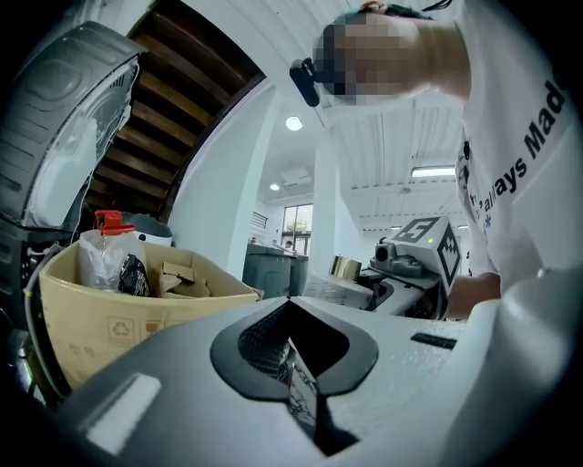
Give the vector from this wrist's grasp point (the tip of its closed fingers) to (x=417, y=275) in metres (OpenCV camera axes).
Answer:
(0.124, -0.008, 0.001)

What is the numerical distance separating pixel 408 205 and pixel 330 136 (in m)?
3.14

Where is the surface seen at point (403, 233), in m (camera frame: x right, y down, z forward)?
(0.152, 0.000, 0.159)

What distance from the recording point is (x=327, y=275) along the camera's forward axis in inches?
4.99

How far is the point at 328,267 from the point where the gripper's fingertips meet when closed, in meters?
1.15

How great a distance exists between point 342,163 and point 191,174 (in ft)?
7.42

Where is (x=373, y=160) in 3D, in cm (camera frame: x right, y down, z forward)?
(133.5, -118.8, 189.9)

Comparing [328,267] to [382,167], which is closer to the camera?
[328,267]

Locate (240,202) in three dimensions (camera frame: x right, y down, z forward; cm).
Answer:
(-24.9, -14.3, 62.7)

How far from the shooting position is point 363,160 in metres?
1.97

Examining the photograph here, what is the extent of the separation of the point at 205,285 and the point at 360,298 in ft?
2.24

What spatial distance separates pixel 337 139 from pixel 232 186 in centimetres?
170.7

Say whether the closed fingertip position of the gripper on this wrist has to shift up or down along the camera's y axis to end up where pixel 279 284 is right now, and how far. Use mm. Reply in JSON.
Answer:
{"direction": "down", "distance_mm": 351}

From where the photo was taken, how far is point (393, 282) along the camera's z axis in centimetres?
12.8

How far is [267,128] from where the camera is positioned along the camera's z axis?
789mm

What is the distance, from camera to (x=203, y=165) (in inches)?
47.47

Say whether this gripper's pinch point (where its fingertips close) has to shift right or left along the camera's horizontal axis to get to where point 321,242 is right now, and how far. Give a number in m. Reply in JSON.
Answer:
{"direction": "right", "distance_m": 0.266}

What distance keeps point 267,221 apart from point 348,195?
3.54 m

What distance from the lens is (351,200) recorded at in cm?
307.2

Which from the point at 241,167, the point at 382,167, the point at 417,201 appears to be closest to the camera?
the point at 241,167

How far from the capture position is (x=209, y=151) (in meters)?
1.26

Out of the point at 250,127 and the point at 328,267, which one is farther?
the point at 328,267

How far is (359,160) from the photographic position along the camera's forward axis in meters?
1.99

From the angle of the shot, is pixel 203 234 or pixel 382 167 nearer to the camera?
pixel 203 234

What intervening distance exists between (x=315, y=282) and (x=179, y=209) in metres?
1.81

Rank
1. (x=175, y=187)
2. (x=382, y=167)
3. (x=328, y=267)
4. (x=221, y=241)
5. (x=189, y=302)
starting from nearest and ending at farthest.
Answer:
(x=189, y=302) → (x=221, y=241) → (x=328, y=267) → (x=175, y=187) → (x=382, y=167)

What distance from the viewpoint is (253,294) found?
1.287 ft
